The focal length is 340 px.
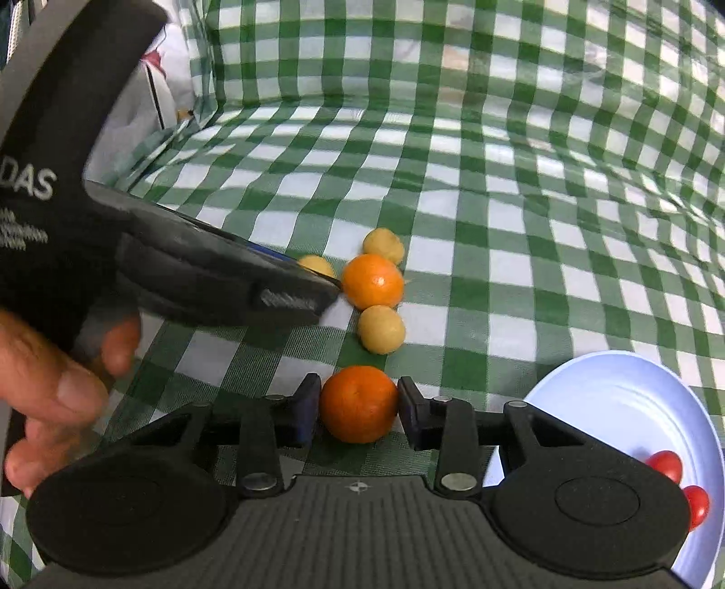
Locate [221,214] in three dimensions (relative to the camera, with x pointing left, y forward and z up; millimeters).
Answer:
(119, 271, 78)

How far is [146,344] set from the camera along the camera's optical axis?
0.642 ft

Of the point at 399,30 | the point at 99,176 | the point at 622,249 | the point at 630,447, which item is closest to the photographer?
the point at 630,447

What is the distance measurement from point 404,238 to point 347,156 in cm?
13.2

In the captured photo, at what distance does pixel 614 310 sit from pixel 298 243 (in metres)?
0.255

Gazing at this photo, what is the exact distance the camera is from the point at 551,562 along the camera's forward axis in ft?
0.108

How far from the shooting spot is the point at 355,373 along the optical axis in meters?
0.139

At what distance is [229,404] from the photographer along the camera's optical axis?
0.178 metres

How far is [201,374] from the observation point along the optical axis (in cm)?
18.8

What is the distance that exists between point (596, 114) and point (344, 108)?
35.0cm

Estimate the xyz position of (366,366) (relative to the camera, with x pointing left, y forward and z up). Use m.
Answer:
(-0.003, 0.144, -0.027)

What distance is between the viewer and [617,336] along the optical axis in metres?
0.198

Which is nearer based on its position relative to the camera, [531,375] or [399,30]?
[531,375]

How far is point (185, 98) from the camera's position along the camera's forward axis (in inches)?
14.47

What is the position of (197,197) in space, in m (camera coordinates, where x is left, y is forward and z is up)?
(0.154, 0.287, 0.102)

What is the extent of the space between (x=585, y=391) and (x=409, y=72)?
0.403 metres

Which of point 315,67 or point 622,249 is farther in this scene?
point 315,67

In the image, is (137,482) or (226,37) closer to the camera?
(137,482)

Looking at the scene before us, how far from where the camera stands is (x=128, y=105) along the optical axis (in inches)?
11.16

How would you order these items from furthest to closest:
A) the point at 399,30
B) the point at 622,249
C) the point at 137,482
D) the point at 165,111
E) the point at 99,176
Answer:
the point at 165,111 → the point at 399,30 → the point at 99,176 → the point at 622,249 → the point at 137,482

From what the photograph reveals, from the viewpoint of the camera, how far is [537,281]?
229 mm

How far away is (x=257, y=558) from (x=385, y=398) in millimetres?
97

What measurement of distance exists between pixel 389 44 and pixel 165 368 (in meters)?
0.428
